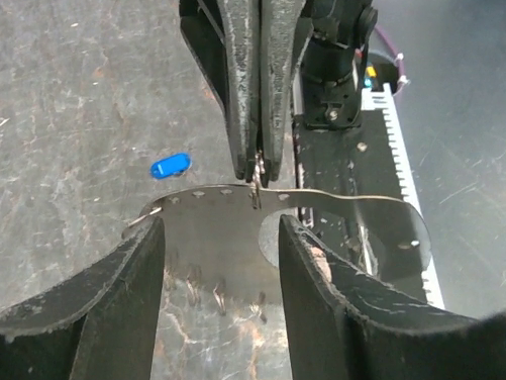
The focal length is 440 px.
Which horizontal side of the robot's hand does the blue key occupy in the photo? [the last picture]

Left.

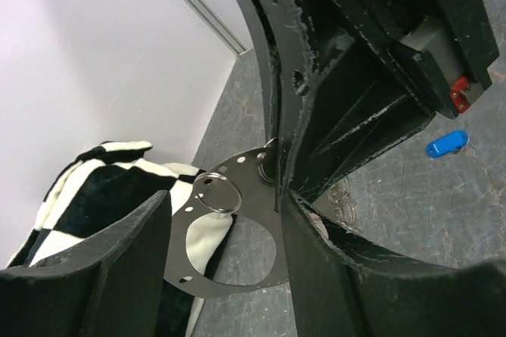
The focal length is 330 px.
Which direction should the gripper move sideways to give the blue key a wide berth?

Left.

